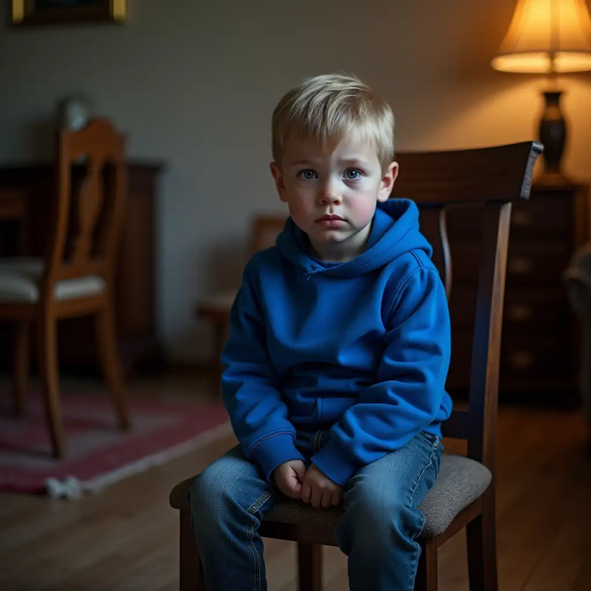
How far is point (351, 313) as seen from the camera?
1.26 m

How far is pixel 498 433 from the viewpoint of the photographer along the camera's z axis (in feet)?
9.82

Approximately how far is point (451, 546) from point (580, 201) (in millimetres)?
1732

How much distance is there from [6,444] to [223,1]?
88.6 inches

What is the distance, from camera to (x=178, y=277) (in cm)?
430

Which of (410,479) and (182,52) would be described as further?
(182,52)

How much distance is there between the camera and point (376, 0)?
3816 millimetres

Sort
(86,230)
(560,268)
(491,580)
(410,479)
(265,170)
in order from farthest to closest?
(265,170), (560,268), (86,230), (491,580), (410,479)

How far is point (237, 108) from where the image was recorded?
4.12 meters

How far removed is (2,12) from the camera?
455 cm

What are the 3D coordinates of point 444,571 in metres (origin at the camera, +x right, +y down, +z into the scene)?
(0.30, 0.56, 1.86)

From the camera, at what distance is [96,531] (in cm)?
211

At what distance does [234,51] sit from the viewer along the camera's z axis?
13.5 ft

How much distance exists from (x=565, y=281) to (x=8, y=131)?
3.02 meters

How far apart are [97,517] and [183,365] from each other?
6.87 ft

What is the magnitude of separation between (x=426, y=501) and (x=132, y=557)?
0.99 m

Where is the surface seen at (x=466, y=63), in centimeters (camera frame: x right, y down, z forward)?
(70, -95, 372)

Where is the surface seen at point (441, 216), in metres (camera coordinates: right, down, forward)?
(0.24, -0.13, 1.50)

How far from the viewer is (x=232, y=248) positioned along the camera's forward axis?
420 cm

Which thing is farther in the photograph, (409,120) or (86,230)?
(409,120)

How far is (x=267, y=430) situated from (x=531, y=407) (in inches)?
96.1

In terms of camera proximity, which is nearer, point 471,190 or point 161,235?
point 471,190

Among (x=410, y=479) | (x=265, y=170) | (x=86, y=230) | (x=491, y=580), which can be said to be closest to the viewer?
(x=410, y=479)
